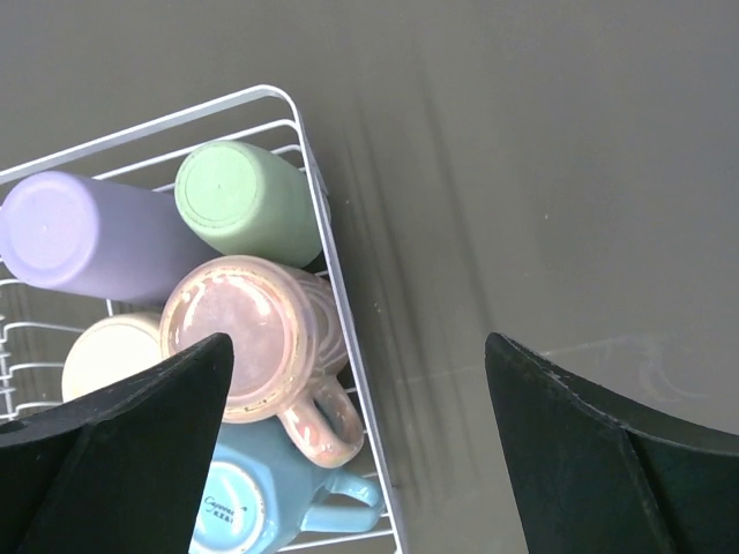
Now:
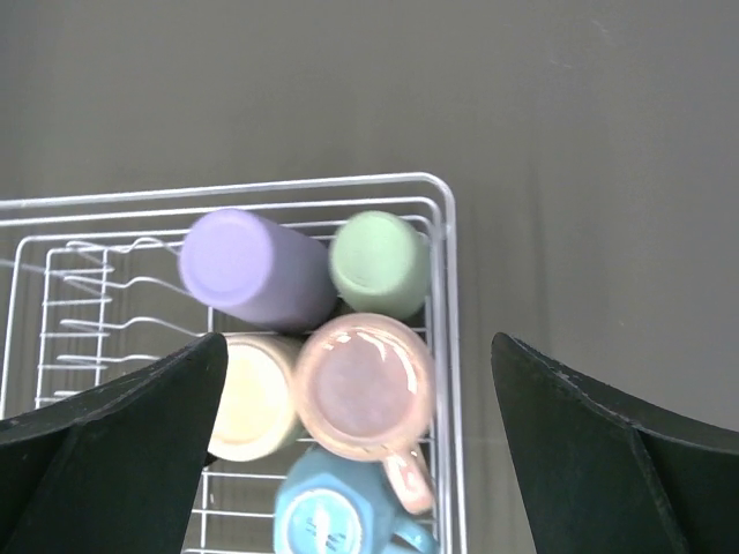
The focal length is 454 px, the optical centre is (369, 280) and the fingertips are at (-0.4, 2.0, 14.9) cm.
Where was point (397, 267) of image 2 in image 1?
[248, 198]
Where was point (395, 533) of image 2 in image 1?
[334, 493]
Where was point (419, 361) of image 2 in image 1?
[286, 296]
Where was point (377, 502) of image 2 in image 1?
[280, 464]
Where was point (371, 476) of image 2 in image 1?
[270, 436]
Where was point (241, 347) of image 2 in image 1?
[113, 328]
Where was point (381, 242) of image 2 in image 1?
[224, 174]
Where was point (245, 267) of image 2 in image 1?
[70, 235]
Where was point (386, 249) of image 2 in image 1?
[231, 181]
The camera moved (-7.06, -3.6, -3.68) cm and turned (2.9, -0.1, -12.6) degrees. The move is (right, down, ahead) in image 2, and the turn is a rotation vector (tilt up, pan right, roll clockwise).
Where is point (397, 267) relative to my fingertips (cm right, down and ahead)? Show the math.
Same point in image 1: (248, 198)
Lens distortion: small
Without the rotation = (248, 198) rotated by (-2.9, 0.1, 12.6) degrees = (268, 197)
Shift in x = 268 - 397 = -129 px
Pixels from centre = 268 - 369 = -101 px
Depth = (focal length * move right - pixels from centre * move ahead) / shift = (454 * (-7.06) - (-101) * (-3.68)) / (-129) = (-3205.24 - 371.68) / (-129) = -3576.92 / (-129) = 27.7 cm
Right of the camera = (x - centre x) * depth / focal length = (397 - 369) * 27.7 / 454 = 1.7 cm
Down from the camera = (y - centre y) * depth / focal length = (267 - 280) * 27.7 / 454 = -0.8 cm
From the fingertips = (right, down, depth) - fingertips = (1.7, -0.8, 27.7) - (-0.4, 2.0, 14.9) = (2.1, -2.8, 12.8) cm
Between the fingers? no
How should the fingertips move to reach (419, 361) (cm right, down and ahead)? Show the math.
Same point in image 1: (286, 296)
Lens distortion: small
Without the rotation = (286, 296) rotated by (-2.9, 0.1, 12.6) degrees = (283, 300)
Shift in x = 283 - 419 = -136 px
Pixels from centre = 283 - 369 = -86 px
Depth = (focal length * move right - pixels from centre * move ahead) / shift = (454 * (-7.06) - (-86) * (-3.68)) / (-136) = (-3205.24 - 316.48) / (-136) = -3521.72 / (-136) = 25.9 cm
Right of the camera = (x - centre x) * depth / focal length = (419 - 369) * 25.9 / 454 = 2.9 cm
Down from the camera = (y - centre y) * depth / focal length = (361 - 280) * 25.9 / 454 = 4.6 cm
From the fingertips = (right, down, depth) - fingertips = (2.9, 4.6, 25.9) - (-0.4, 2.0, 14.9) = (3.3, 2.6, 11.0) cm
Between the fingers? no
